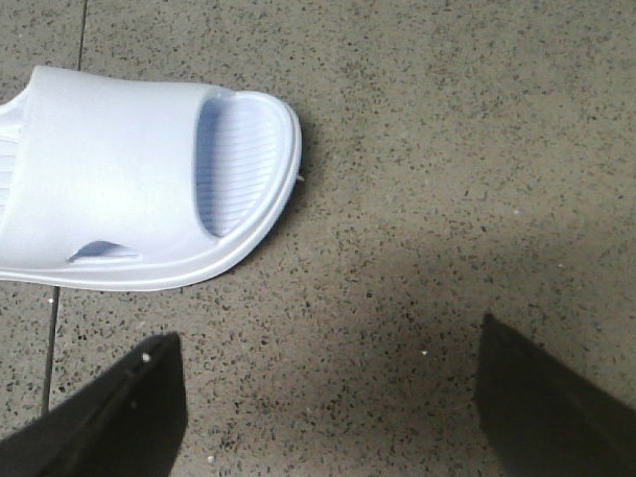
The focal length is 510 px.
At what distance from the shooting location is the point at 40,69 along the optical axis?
23.9cm

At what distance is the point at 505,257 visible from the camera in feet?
0.837

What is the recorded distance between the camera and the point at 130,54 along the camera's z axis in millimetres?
308

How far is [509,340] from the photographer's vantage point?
0.338 feet

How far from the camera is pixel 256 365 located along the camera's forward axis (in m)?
0.244

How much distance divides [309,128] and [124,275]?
12.4 cm

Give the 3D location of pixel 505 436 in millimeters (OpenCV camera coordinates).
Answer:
(37, 39, 102)

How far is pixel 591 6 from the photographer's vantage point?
0.303 m

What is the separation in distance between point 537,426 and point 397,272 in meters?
0.167

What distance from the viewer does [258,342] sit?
24.7cm

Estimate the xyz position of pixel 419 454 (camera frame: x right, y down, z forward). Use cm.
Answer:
(4.4, 9.4, 22.8)

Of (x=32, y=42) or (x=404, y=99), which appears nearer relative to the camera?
(x=404, y=99)

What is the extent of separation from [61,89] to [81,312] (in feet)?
0.350

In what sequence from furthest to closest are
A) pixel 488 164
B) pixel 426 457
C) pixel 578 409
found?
pixel 488 164 → pixel 426 457 → pixel 578 409

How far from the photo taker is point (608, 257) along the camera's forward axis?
0.828 ft

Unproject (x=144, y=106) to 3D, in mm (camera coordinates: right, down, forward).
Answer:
(-80, -61, 238)

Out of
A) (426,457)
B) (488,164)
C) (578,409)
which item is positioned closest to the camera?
(578,409)

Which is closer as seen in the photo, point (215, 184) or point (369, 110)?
point (215, 184)

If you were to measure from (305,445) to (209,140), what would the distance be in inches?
5.84

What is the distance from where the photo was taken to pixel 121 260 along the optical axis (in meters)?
0.237

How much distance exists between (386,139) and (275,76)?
76 mm

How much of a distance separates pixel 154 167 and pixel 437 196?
141 millimetres

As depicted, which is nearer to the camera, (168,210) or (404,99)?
(168,210)
